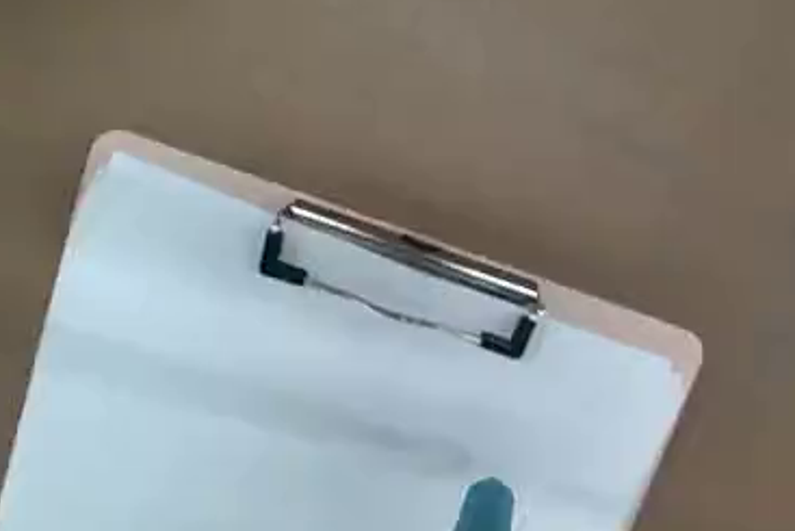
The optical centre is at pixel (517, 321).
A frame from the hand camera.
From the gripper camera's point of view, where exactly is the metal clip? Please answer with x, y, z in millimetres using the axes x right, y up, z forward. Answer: (-40, 16, 288)
